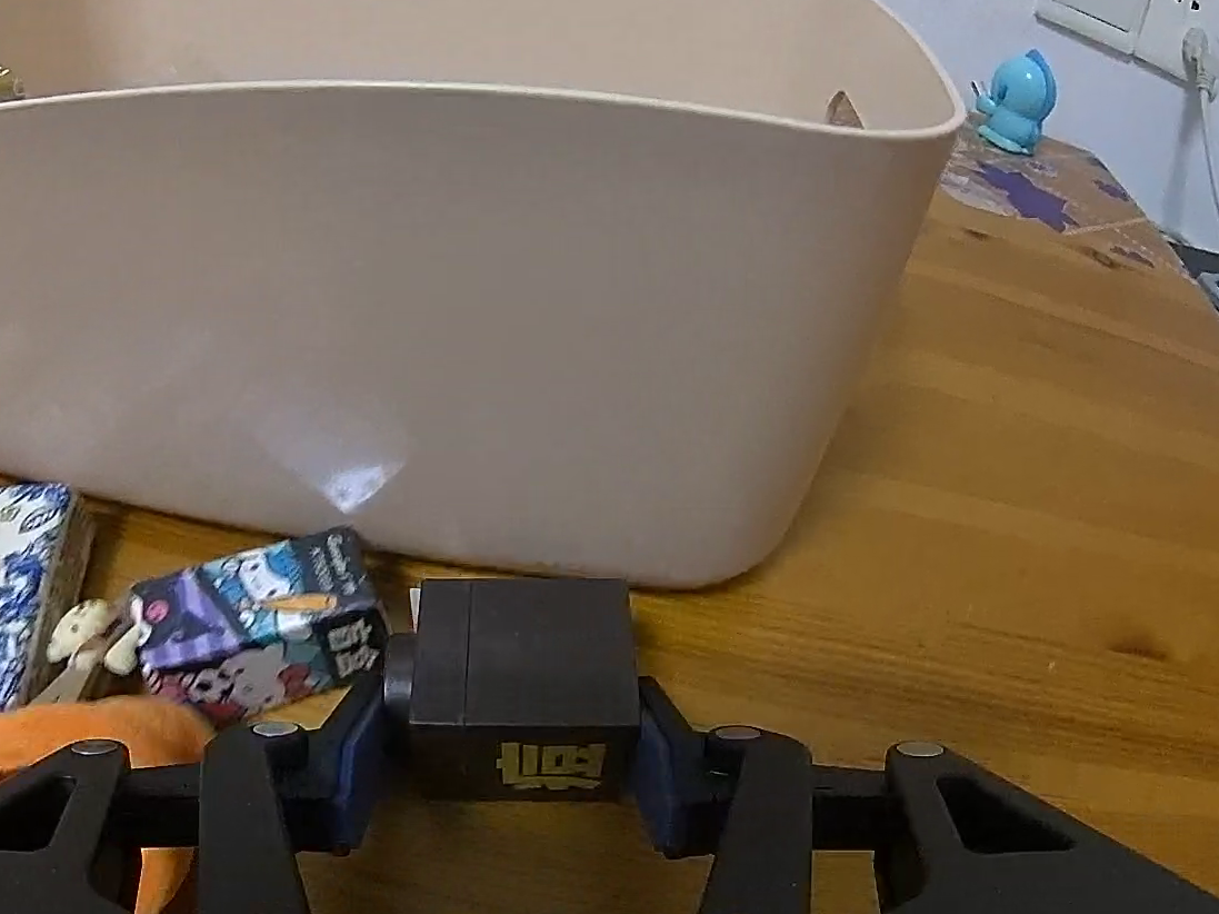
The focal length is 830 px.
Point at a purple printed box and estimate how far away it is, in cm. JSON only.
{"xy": [251, 631], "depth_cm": 15.6}
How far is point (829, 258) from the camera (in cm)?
11.2
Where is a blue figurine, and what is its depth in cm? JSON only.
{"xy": [1023, 89], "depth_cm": 39.7}
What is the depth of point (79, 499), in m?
0.18
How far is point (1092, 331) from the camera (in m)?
0.29
